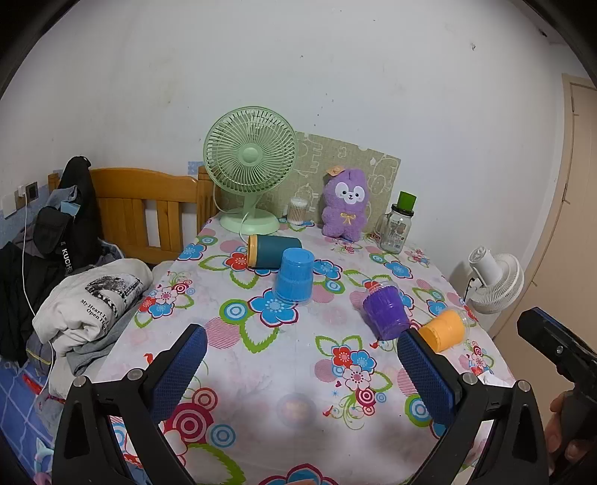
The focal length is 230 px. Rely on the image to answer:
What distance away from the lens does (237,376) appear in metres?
0.252

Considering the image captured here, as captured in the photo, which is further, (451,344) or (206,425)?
(451,344)

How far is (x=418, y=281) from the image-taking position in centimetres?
54.9

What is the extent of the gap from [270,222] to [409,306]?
0.431 m

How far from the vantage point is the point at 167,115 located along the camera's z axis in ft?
1.824

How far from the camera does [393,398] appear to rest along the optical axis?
0.830ft

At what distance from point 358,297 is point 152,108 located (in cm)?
86.6

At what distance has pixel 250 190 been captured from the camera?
1.729ft

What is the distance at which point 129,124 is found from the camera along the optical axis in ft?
1.787

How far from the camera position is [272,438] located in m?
0.190

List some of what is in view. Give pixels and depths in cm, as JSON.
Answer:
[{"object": "green fan", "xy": [251, 164], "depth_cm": 47.0}, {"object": "purple cup", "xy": [386, 310], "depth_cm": 34.3}, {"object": "cotton-swab jar", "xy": [297, 211], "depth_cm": 70.2}, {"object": "blue cup", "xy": [294, 275], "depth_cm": 37.2}, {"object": "orange cup", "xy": [444, 330], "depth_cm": 30.8}, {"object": "purple plush", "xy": [345, 203], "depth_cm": 64.7}]

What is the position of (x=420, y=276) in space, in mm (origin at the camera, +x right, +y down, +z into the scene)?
(336, 45, 577)

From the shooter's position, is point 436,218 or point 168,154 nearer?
point 168,154

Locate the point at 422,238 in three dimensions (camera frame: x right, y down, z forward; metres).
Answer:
(0.483, -0.084, 0.813)

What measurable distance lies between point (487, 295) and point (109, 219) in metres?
1.553

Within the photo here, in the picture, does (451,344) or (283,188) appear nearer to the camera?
(451,344)

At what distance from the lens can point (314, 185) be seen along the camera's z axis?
714 millimetres

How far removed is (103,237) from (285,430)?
39.77 inches
